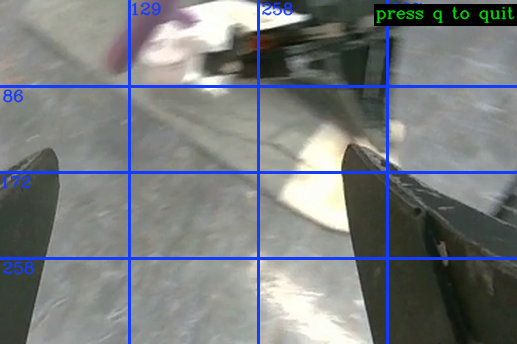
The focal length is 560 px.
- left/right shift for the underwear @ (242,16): right by 2 cm
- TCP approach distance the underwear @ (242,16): 12 cm
